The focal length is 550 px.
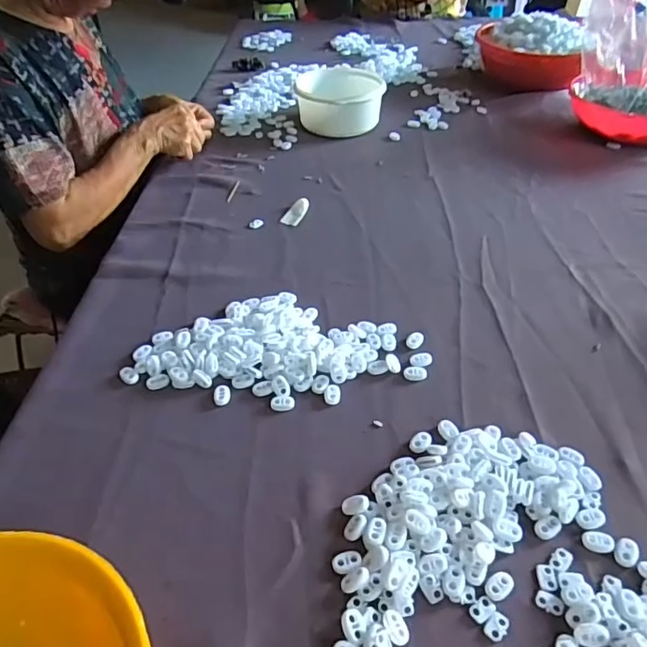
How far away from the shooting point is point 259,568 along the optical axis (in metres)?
0.411

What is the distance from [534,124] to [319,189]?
49.7 centimetres

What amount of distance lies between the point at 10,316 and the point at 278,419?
75.9 cm

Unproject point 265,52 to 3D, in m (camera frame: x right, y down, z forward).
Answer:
(-0.152, -0.714, 1.439)

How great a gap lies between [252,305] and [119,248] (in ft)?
0.779

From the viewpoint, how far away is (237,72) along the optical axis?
4.257ft

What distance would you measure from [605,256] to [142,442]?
2.023 feet

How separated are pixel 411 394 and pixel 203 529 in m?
0.231

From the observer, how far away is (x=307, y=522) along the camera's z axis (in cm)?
44.0

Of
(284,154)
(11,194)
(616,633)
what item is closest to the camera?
(616,633)

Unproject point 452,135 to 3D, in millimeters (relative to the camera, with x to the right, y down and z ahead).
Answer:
(241, -351, 1019)

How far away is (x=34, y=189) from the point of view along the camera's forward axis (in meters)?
0.748

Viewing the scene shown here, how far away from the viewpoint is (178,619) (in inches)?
15.07

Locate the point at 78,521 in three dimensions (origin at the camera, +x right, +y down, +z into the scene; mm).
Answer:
(-198, 160, 441)

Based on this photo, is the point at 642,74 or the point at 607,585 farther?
the point at 642,74

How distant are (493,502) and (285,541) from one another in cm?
16.9

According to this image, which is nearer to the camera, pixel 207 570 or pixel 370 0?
pixel 207 570

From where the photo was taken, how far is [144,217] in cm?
80.8

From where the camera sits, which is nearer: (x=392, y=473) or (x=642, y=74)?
(x=392, y=473)

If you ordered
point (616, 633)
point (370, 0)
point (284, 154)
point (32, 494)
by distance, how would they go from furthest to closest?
1. point (370, 0)
2. point (284, 154)
3. point (32, 494)
4. point (616, 633)

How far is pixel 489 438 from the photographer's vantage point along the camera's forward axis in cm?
48.6

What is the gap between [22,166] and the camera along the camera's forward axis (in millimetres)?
734

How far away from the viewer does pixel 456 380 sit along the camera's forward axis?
555 mm
